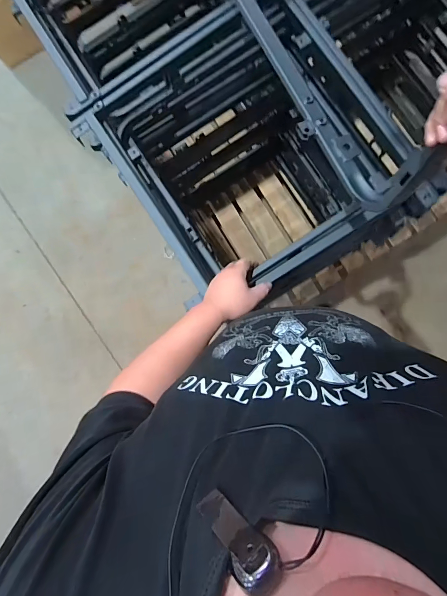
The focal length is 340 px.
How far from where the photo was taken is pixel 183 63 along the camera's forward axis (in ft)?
2.463

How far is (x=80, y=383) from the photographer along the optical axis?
1.502 m

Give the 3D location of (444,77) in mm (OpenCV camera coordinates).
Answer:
(191, -190, 292)

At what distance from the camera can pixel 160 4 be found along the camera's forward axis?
117.1 cm

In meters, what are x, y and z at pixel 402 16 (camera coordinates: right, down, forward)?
(0.611, -0.959, 1.156)

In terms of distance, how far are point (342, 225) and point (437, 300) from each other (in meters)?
1.010

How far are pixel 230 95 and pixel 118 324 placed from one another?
3.505 ft

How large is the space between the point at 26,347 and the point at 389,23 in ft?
6.644

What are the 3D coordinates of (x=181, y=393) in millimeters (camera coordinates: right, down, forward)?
(-41, 94, 328)

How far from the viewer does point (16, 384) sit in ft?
4.816

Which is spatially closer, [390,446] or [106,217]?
[390,446]

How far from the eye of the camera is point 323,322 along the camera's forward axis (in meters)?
0.401

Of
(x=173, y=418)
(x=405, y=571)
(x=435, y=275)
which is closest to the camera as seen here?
(x=405, y=571)

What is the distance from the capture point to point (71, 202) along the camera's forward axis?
1693 mm

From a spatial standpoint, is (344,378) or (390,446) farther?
(344,378)

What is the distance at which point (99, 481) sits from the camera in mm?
263

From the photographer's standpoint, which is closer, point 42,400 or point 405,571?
point 405,571

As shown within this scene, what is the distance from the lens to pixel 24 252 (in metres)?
1.667

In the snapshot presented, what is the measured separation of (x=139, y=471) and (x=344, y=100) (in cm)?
95.9

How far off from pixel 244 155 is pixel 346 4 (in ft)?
1.835

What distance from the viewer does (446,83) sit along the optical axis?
28.9 centimetres

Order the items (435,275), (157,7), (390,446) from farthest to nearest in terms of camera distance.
(435,275), (157,7), (390,446)

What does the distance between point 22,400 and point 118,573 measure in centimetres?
153.6
